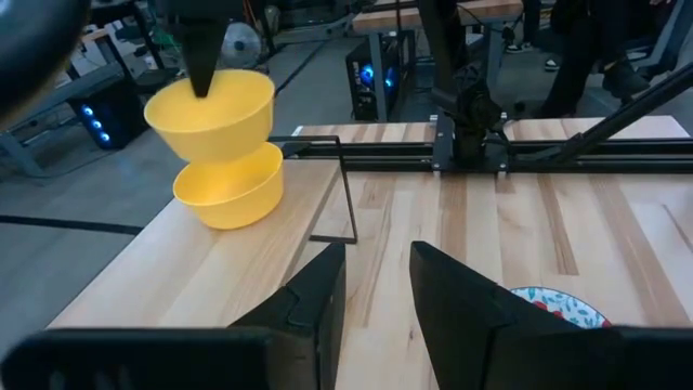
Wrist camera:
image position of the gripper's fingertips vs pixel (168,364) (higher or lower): higher
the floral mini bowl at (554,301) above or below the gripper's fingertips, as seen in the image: below
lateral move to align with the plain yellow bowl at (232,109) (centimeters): left: 13.7
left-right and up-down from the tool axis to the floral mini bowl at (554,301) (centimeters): right: 19.6, down: 16.2
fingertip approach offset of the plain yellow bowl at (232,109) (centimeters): 29.1
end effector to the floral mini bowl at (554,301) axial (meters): 0.198
